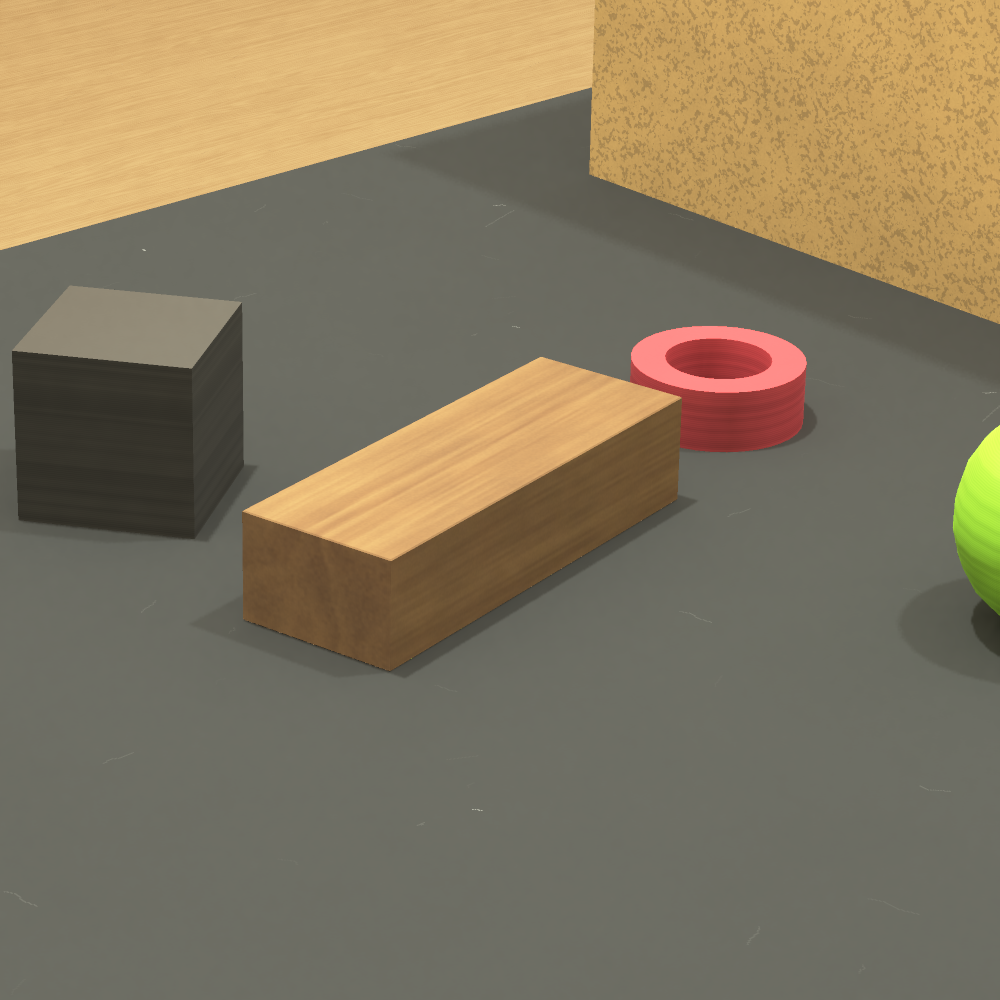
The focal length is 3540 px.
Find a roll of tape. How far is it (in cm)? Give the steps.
Position in the image: (726, 385)
Edge pixels: (651, 389), (804, 389)
Size in the image = 804 − 651 = 153 px
Physical size ≈ 4.6 cm
Depth = focal length × physical size / size in the image = 3540 × 4.6 / 153 = 106.4 cm
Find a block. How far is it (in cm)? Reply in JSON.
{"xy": [459, 511], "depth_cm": 92.3}
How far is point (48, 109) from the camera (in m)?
3.959
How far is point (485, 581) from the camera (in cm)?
93.6
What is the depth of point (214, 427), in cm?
98.8
